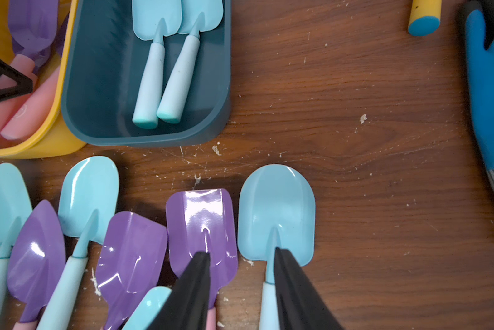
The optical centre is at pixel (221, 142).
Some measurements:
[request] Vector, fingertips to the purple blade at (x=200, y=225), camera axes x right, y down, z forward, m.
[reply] -0.037, 0.026, 0.117
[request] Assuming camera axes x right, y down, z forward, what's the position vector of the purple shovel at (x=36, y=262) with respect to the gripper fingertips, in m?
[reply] -0.224, 0.073, 0.140
